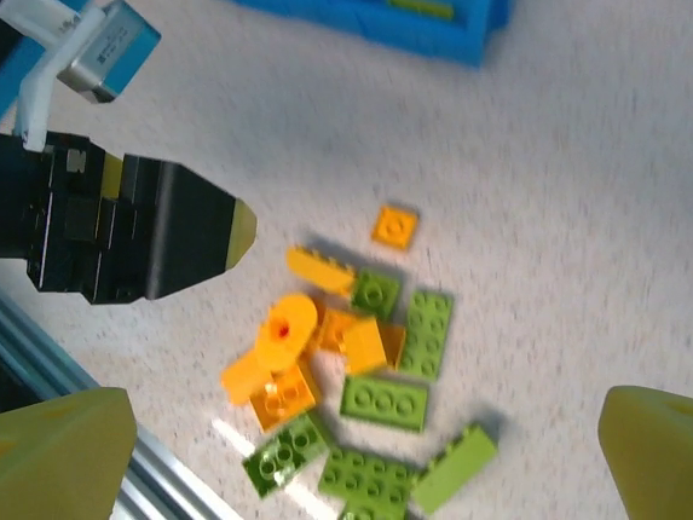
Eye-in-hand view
<question>the move from the orange lego @ (396, 226) to the green lego @ (446, 474) in camera left/right, up/down, forward/back?</question>
<answer>right 27 mm, then down 164 mm, then back 80 mm</answer>
<question>To drag the orange lego @ (396, 226) across to the green brick @ (427, 321), does it go up or down in the image?</question>
<answer>down</answer>
<question>is the robot hand on the right or left of the green brick @ (427, 321) in this shot?</question>
<answer>left</answer>
<question>Say the robot moves its gripper 300 mm forward in the direction it's pointing. Would the fingertips end up past where they'd be level with the green brick @ (427, 321)? Answer yes or no.</question>
<answer>yes</answer>
